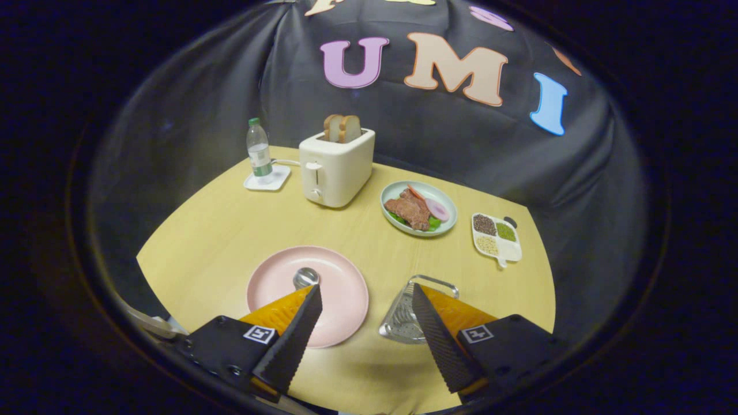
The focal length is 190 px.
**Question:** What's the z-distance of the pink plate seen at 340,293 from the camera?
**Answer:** roughly 28.8 cm

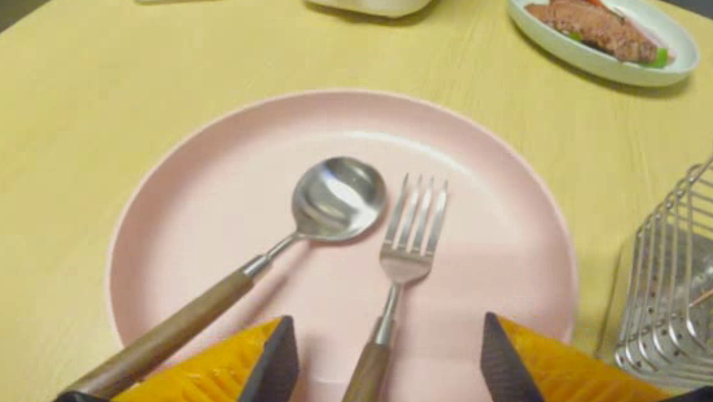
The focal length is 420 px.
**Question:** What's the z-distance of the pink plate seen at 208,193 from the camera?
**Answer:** roughly 21.6 cm

